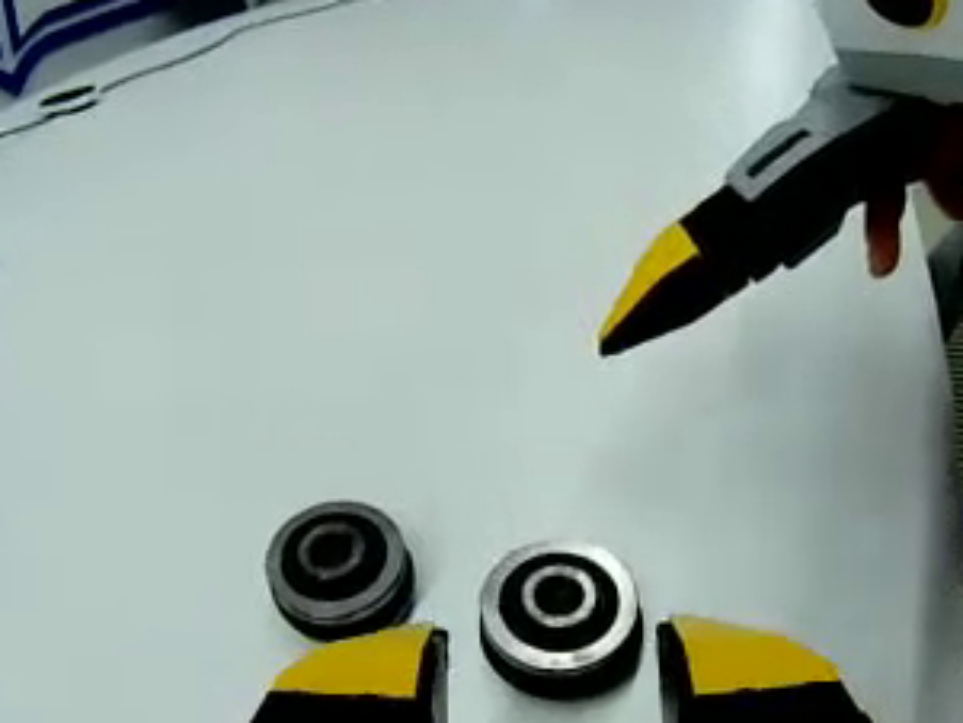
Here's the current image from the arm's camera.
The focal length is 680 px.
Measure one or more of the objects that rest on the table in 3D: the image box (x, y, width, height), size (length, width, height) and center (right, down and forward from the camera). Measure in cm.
black metal bearing: [480, 541, 163, 156], [3.9, 3.7, 2.2], [2.0, 7.2, 17.1] cm

